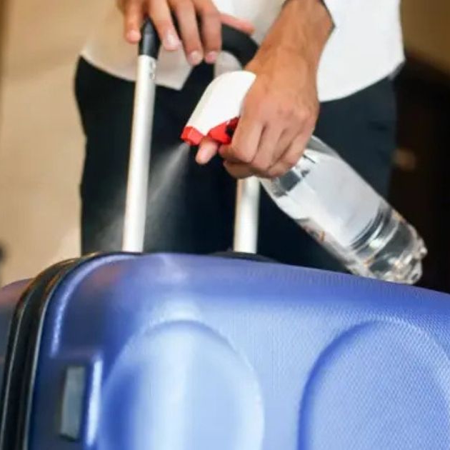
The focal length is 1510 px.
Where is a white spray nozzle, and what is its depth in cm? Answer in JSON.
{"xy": [218, 108], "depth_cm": 129.7}
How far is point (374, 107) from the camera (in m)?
1.604
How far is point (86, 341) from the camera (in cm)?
111.0
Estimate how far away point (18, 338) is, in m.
1.164
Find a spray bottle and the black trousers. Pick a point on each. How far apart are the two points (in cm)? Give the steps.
Spray bottle: pixel (320, 194), depth ≈ 151.7 cm
Black trousers: pixel (207, 186), depth ≈ 154.5 cm
Gap across the image ≈ 11.5 cm
Depth gap = 154.5 - 151.7 = 2.8 cm
Straight-line distance = sqrt(gap across the image^2 + depth gap^2) = sqrt(11.5^2 + 2.8^2) = 11.8 cm
